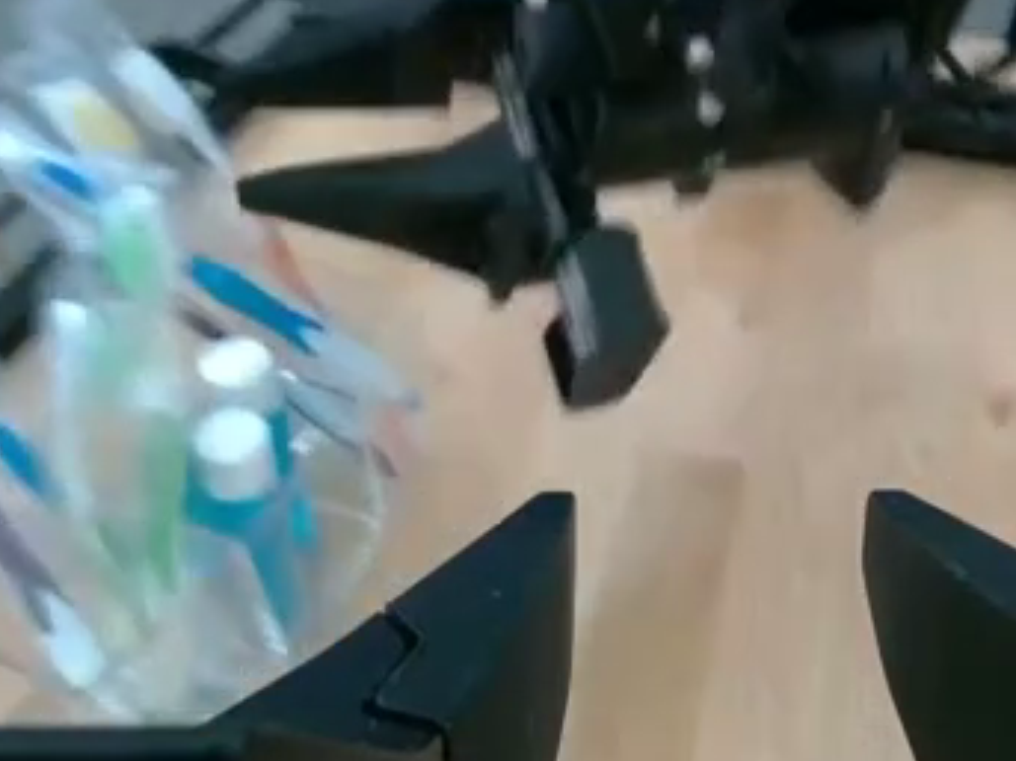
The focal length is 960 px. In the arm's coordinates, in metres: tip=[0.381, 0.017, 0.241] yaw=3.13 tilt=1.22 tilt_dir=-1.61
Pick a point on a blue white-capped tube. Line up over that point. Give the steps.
Blue white-capped tube: pixel (229, 493)
Going straight down, the gripper lands: below the picture
Error right in the picture ≈ -0.128 m
Error up in the picture ≈ 0.132 m
Picture right, in the arm's axes = (cos(yaw), sin(yaw)) = (cos(3.13), sin(3.13)) = (-1.000, 0.012)
Picture up, in the arm's axes = (-sin(yaw), cos(yaw)) = (-0.012, -1.000)
Move = error right * picture right + error up * picture up = -0.128 * (-1.000, 0.012) + 0.132 * (-0.012, -1.000) = (0.126, -0.134) m
New position = tip + move = (0.381, 0.017) + (0.126, -0.134) = (0.507, -0.117) m
Distance to move = sqrt(0.126^2 + (-0.134)^2) = 0.184 m
Already lined up (within 0.02 m)? 0.184 >= 0.02, so no
